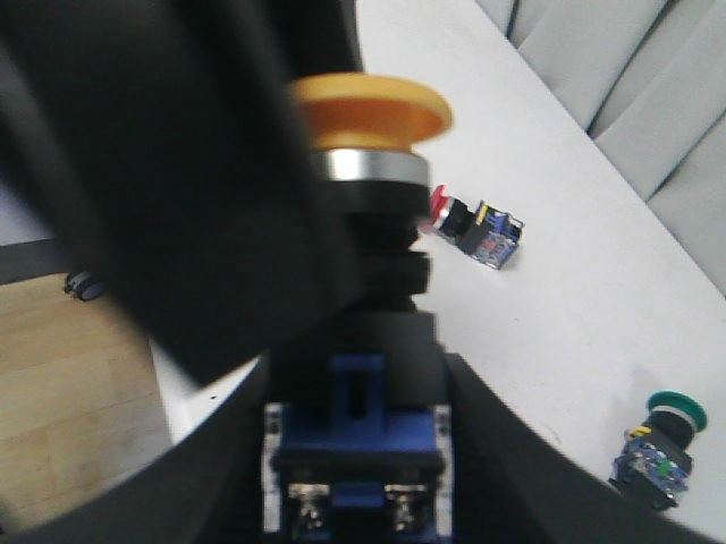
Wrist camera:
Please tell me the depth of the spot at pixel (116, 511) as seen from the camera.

6.1 centimeters

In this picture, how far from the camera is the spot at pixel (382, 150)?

9.4 centimeters

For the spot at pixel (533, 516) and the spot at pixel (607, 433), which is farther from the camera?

the spot at pixel (607, 433)

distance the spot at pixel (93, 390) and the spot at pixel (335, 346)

107.8 centimeters

